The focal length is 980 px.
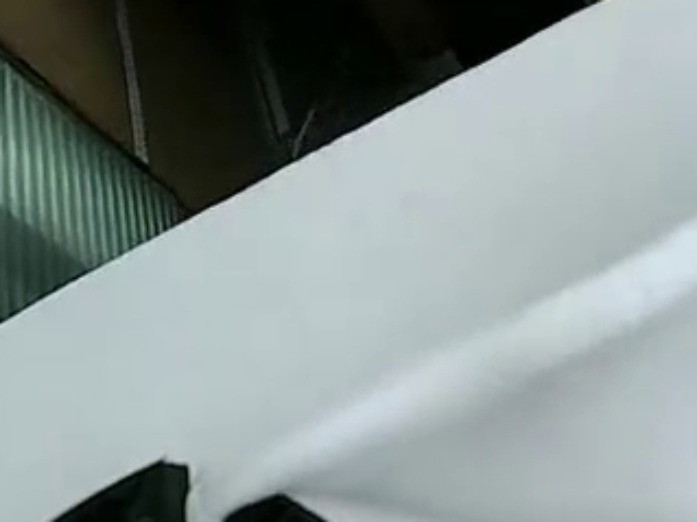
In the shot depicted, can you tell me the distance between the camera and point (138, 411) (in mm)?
475

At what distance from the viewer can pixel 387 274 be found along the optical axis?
1.446 ft

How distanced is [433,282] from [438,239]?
2.1 centimetres

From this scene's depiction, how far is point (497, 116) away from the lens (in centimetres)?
45.3

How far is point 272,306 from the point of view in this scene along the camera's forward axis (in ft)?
1.523

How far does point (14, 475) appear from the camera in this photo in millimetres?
498

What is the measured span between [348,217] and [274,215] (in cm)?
4.4

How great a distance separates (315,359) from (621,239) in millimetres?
136

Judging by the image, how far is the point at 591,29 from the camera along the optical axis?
45.3 centimetres

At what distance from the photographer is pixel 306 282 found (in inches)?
18.14

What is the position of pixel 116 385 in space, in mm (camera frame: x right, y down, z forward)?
(-118, 63, 491)

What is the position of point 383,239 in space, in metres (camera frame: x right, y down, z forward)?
(0.016, -0.010, 0.451)

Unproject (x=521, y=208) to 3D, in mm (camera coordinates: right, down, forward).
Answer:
(71, -21, 424)

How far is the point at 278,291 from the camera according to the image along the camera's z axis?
18.39 inches

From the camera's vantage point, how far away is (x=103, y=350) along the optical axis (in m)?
0.507
